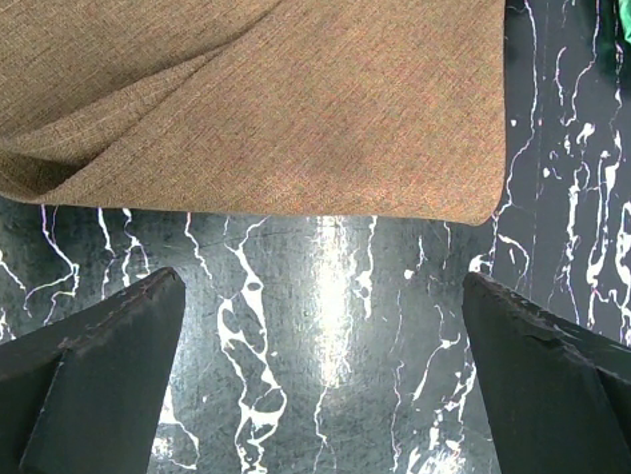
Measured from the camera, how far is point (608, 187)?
397 millimetres

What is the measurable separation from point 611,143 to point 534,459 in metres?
0.375

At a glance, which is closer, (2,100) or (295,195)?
(2,100)

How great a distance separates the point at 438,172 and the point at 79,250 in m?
0.173

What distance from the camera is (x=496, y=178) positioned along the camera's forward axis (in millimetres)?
285

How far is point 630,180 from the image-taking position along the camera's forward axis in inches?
16.20

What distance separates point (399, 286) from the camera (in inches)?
11.93

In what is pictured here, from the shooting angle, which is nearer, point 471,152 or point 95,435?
point 95,435

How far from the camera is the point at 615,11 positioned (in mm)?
376

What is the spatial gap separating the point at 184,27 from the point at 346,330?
17.2 centimetres

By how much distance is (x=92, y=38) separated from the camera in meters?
0.205

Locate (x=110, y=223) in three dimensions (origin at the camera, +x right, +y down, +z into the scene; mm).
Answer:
(-86, -6, 220)

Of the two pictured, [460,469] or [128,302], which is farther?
[460,469]

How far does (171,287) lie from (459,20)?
0.726ft

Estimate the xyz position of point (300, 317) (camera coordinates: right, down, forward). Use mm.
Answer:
(-7, 41, 272)

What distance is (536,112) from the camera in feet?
1.132

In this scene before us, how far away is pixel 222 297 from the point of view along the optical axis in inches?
9.80

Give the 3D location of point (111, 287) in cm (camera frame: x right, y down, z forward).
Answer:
(-8.6, 2.1, 22.4)

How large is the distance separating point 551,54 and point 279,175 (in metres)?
0.235

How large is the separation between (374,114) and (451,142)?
4.7cm

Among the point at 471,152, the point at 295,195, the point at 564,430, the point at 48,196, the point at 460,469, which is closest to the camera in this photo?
the point at 564,430

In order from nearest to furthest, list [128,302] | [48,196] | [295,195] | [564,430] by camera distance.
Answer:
[564,430]
[128,302]
[48,196]
[295,195]

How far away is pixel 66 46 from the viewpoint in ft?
0.660
